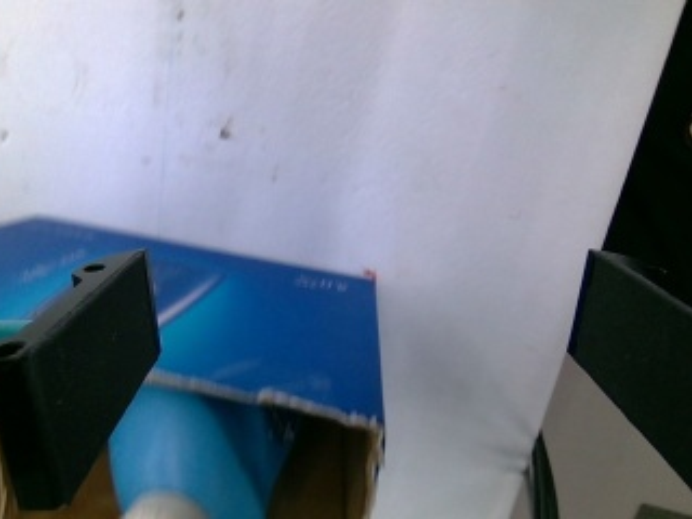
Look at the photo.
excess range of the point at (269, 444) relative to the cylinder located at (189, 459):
2.7 centimetres
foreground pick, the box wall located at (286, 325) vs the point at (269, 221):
the box wall located at (286, 325)
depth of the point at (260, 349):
20.3 centimetres
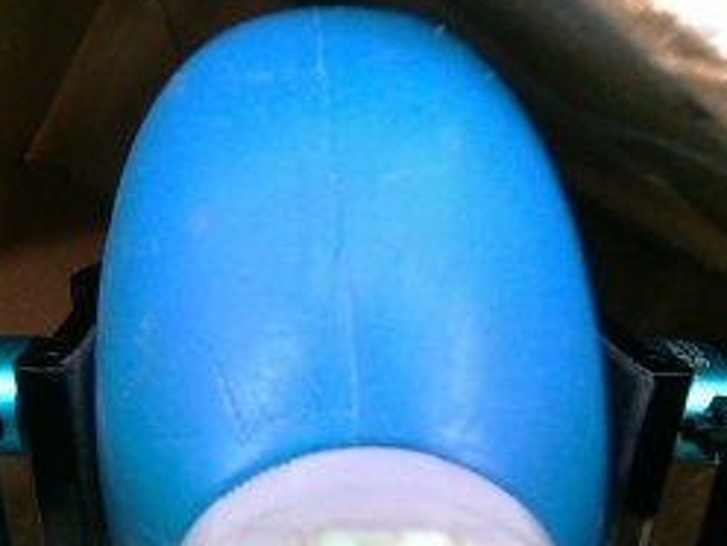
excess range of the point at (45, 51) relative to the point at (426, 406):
9.8 centimetres
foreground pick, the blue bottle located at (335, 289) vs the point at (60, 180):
the blue bottle located at (335, 289)
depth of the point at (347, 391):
6.5 centimetres
